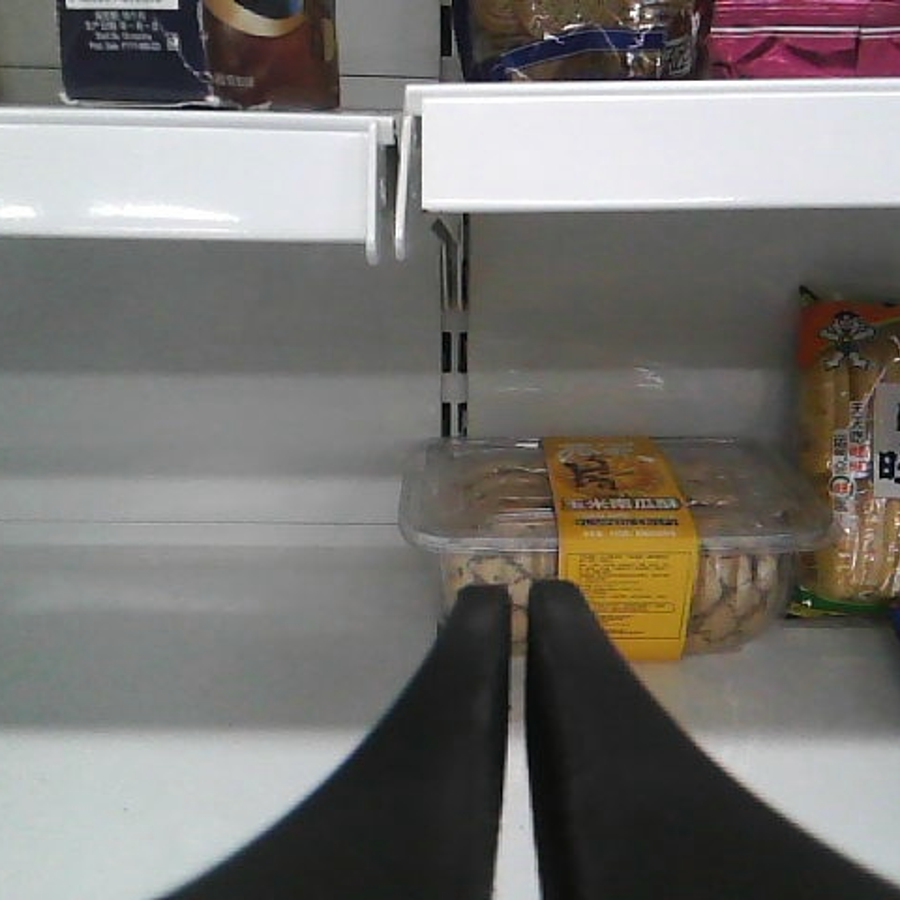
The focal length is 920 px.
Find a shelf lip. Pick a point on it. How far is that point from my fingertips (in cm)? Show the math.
Where the fingertips would meet: at (515, 654), depth ≈ 12.0 cm
Shelf lip: at (861, 141), depth ≈ 22.7 cm
Forward = object depth - fingertip depth = 22.7 - 12.0 = 10.7 cm
Right of the fingertips ≈ 8.5 cm
Down from the fingertips ≈ -9.9 cm
Total distance = sqrt(forward^2 + right^2 + down^2) = sqrt(10.7^2 + 8.5^2 + (-9.9)^2) = 16.9 cm
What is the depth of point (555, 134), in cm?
22.7
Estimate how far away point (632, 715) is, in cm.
8.3
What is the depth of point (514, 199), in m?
0.228
